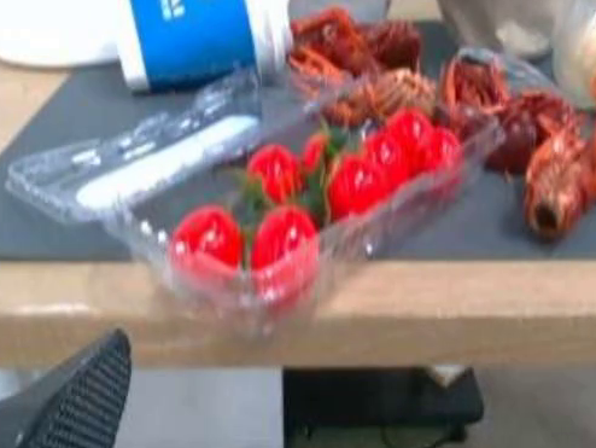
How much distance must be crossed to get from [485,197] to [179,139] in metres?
0.19

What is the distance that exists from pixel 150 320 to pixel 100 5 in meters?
0.29

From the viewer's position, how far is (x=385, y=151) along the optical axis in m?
0.30

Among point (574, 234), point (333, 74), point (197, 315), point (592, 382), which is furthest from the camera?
point (592, 382)

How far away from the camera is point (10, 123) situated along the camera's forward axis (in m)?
0.41

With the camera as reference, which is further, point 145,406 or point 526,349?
point 145,406

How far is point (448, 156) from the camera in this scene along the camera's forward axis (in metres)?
0.30

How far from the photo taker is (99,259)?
27.4 cm

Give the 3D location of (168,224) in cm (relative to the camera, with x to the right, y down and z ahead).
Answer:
(-6.1, 0.1, 28.5)

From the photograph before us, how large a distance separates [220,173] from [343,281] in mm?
102

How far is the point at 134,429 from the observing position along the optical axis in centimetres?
110.8

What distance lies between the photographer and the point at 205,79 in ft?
1.46

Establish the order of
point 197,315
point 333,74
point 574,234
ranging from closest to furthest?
point 197,315, point 574,234, point 333,74

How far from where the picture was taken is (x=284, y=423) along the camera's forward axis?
3.675 feet

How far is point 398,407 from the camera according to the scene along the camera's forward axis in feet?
3.93

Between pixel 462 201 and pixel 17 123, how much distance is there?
29.7 cm

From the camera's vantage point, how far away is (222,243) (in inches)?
9.34

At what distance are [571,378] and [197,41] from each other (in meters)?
1.26

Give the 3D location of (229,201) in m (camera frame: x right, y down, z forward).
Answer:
(-0.034, -0.008, 0.305)

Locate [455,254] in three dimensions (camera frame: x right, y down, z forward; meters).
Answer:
(0.076, 0.011, 0.277)

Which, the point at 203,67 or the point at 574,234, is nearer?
the point at 574,234

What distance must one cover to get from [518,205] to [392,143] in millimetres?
75

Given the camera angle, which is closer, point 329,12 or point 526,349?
point 526,349
